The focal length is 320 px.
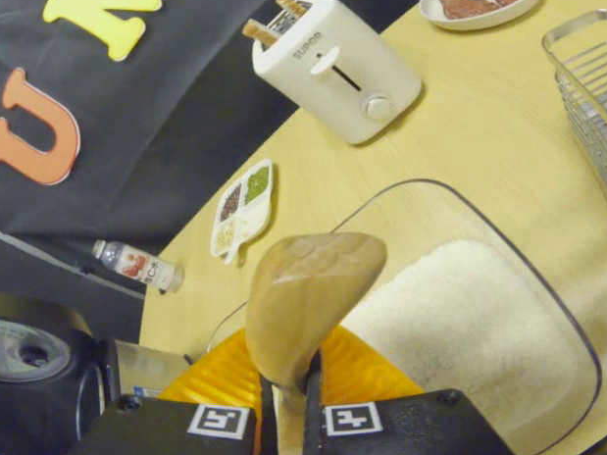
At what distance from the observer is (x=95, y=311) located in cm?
78.0

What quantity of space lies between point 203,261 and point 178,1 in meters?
0.586

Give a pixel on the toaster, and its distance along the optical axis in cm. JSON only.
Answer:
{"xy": [338, 67], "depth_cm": 26.1}

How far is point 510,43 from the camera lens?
234mm

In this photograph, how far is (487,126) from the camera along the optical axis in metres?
0.239

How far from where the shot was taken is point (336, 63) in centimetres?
25.7

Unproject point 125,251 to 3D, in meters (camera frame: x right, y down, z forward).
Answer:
(-0.321, 0.057, 0.505)

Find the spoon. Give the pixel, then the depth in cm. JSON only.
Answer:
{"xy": [307, 297], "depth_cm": 8.0}

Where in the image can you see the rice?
(466, 327)

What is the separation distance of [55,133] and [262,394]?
2.671 ft

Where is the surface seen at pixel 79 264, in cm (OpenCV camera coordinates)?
(-68.2, 15.1, 79.0)

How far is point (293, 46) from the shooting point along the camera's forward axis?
0.815 ft

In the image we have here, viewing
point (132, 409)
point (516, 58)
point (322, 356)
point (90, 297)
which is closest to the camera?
point (132, 409)

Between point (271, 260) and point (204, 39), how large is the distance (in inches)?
24.27

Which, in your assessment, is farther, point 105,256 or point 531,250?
point 105,256

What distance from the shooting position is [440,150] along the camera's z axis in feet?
0.904

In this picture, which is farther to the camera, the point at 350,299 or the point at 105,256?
the point at 105,256

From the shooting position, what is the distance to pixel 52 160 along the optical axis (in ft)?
1.964

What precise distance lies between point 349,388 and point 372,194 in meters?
0.259

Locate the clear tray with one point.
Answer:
(534,415)

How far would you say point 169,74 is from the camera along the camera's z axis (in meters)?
0.532
